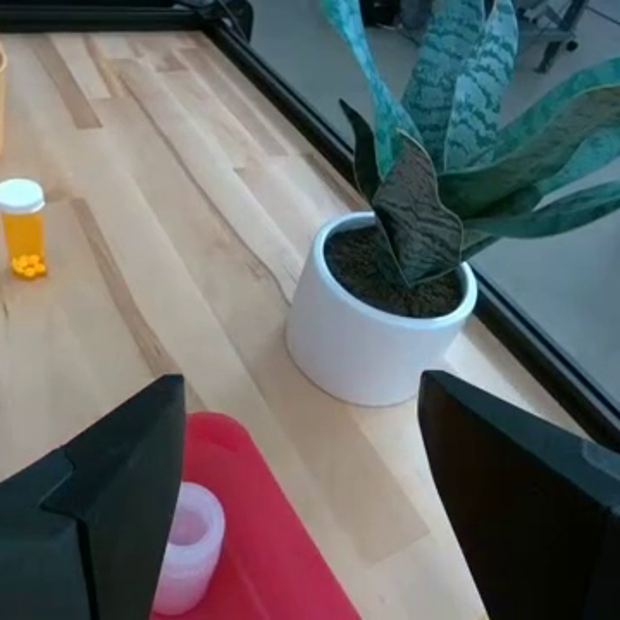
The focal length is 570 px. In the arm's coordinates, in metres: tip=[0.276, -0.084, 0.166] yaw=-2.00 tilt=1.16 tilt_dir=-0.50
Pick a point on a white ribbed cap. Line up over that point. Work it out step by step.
White ribbed cap: pixel (18, 192)
Spot straight below the gripper: below the image
Gap right in the image: about -0.134 m
Gap up in the image: about 0.208 m
Image right, in the arm's axes = (cos(yaw), sin(yaw)) = (cos(-2.00), sin(-2.00)) = (-0.416, -0.909)
Image up, in the arm's axes = (-sin(yaw), cos(yaw)) = (0.909, -0.416)
Move = gap right * image right + gap up * image up = -0.134 * (-0.416, -0.909) + 0.208 * (0.909, -0.416) = (0.245, 0.035) m
Target = tip + move = (0.276, -0.084) + (0.245, 0.035) = (0.521, -0.049) m
Distance to move = sqrt(0.245^2 + 0.035^2) = 0.247 m
Lined up before the move (within 0.02 m)? 0.247 >= 0.02, so no
